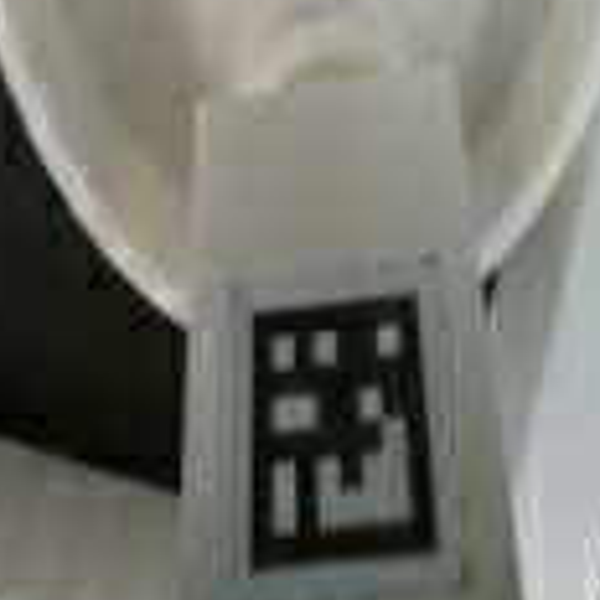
[INFO] the spot at pixel (7,7) depth: 123 mm.
[INFO] the spot at pixel (271,509) distance from viewpoint: 79 mm.
[INFO] the spot at pixel (80,23) depth from viewpoint: 136 mm.
[INFO] 3D dist the spot at pixel (271,509) to the spot at pixel (576,162): 73 mm.
[INFO] the spot at pixel (147,23) camera depth: 142 mm.
